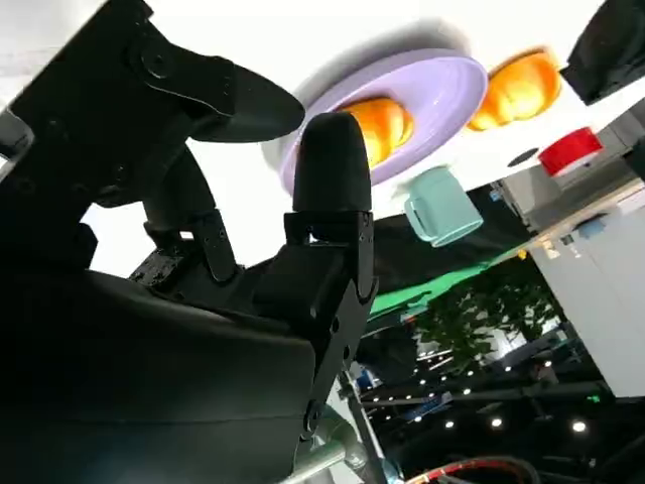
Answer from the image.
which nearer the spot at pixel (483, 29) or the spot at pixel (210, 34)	The spot at pixel (210, 34).
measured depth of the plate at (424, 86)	1.1 ft.
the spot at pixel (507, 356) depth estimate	11.3 ft.
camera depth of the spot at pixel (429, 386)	13.3 ft.
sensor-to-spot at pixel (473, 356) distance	11.4 ft.
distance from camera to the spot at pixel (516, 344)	11.0 ft.
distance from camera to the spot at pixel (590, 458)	10.7 ft.
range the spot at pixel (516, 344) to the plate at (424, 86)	11.6 ft.
